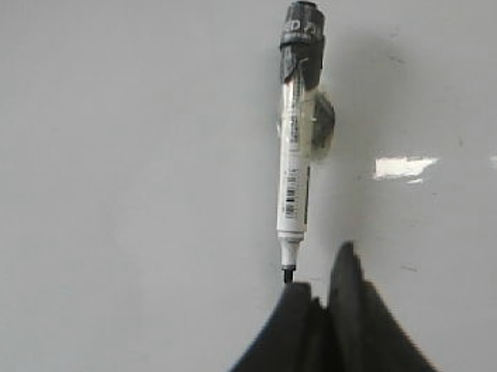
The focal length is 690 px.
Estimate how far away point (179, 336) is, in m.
0.350
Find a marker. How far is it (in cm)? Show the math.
Location: (304, 24)
Edges: (296, 267), (303, 2)
Span in the image = sqrt((303 - 296)^2 + (267 - 2)^2) = 265 px
True span ≈ 12.8 cm
Depth = focal length * true span / span in the image = 690 * 12.8 / 265 = 33.3 cm
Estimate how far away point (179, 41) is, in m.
0.363
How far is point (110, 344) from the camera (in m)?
0.350
